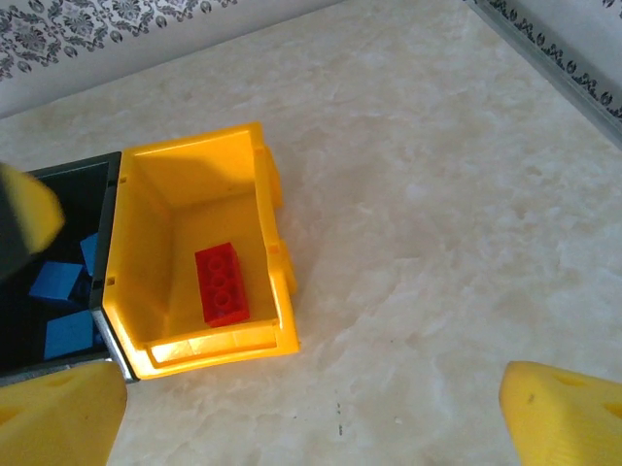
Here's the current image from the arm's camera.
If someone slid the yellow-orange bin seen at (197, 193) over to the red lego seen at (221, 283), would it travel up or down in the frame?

down

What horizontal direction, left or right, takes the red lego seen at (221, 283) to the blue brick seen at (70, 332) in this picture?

left

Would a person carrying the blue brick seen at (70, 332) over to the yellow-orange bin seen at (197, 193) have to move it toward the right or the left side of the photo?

right

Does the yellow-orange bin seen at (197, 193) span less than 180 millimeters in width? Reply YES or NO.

YES

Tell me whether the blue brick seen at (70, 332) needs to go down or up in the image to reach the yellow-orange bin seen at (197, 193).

up

